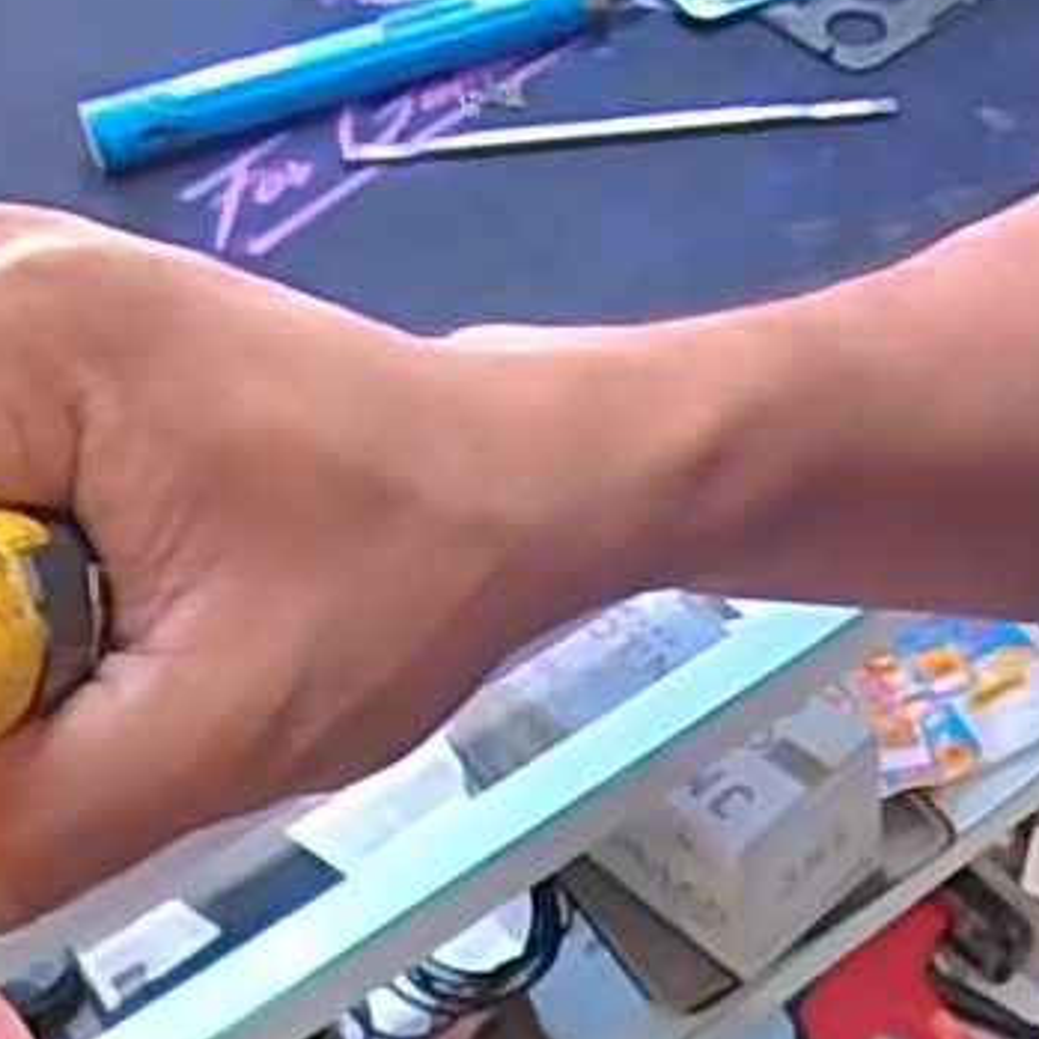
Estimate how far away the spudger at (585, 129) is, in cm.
53.1
